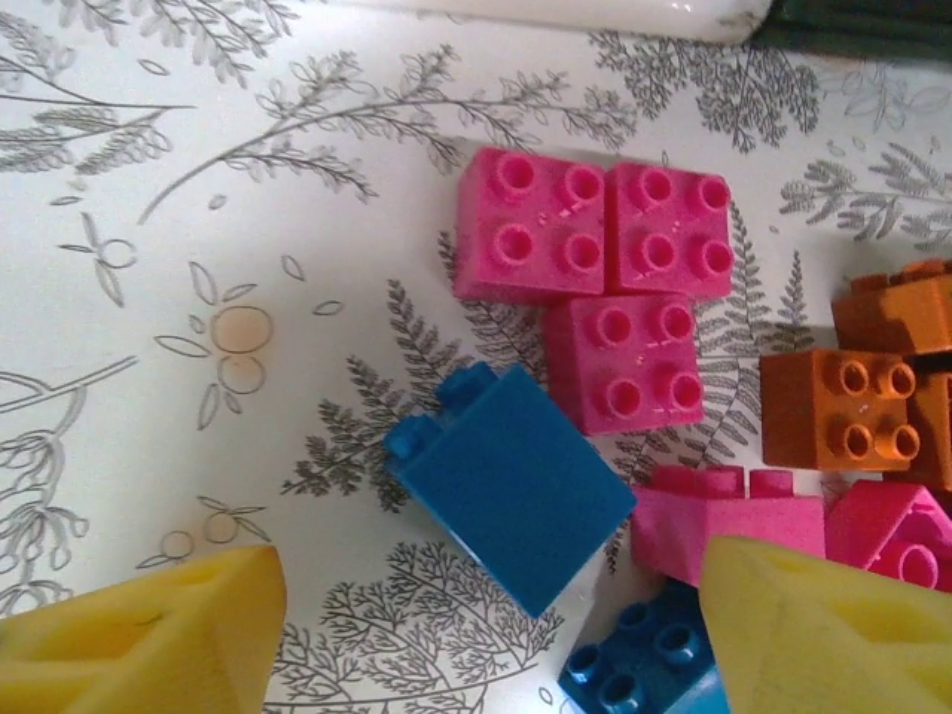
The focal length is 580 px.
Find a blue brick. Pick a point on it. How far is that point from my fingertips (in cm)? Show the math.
Where the fingertips would meet: at (492, 570), depth ≈ 9.4 cm
Blue brick: at (506, 484), depth ≈ 11.1 cm
Forward = object depth - fingertip depth = 11.1 - 9.4 = 1.7 cm
Right of the fingertips ≈ 0.3 cm
Down from the fingertips ≈ -1.0 cm
Straight-line distance = √(forward² + right² + down²) = √(1.7² + 0.3² + (-1.0)²) = 2.0 cm
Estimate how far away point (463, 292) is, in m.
0.14
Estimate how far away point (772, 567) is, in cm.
7.7
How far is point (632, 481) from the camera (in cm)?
15.2
